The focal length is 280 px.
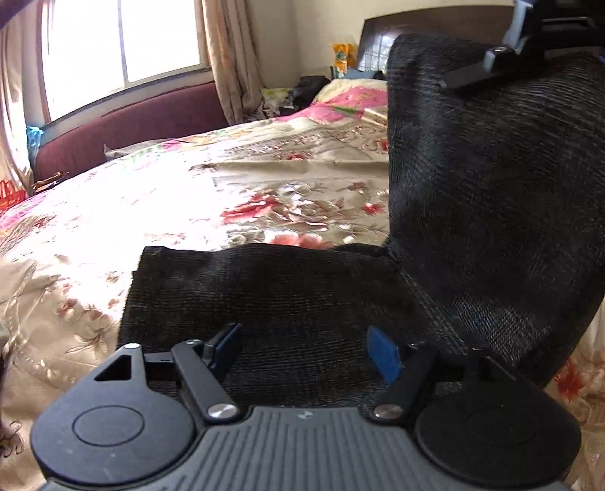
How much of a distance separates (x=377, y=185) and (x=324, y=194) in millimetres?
97

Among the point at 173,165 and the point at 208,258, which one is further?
the point at 173,165

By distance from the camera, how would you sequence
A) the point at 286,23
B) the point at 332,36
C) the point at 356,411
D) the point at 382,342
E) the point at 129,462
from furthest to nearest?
the point at 286,23 > the point at 332,36 > the point at 382,342 > the point at 356,411 > the point at 129,462

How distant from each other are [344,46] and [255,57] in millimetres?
819

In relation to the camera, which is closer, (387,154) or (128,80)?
(387,154)

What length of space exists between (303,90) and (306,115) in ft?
1.956

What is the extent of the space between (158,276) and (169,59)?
8.101 feet

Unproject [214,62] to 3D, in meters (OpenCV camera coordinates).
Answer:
(-0.682, -1.528, 1.663)

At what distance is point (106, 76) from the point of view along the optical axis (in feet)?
4.843

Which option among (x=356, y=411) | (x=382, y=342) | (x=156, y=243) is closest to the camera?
(x=356, y=411)

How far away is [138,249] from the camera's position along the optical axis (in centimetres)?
34.7

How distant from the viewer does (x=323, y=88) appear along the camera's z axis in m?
1.395

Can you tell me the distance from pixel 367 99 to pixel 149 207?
2.780ft

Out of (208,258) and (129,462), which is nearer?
(129,462)

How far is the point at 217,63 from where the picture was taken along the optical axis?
1.671 m

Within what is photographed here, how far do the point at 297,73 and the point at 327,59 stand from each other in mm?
456

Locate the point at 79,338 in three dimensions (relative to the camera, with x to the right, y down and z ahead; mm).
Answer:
(-221, 75, 204)

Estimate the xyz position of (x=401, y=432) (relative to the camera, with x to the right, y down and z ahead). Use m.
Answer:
(0.022, 0.038, 0.052)

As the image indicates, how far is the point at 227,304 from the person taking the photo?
0.195 m

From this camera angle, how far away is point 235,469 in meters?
0.042

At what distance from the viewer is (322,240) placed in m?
0.331

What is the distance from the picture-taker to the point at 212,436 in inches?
1.98

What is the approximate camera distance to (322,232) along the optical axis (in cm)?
34.4
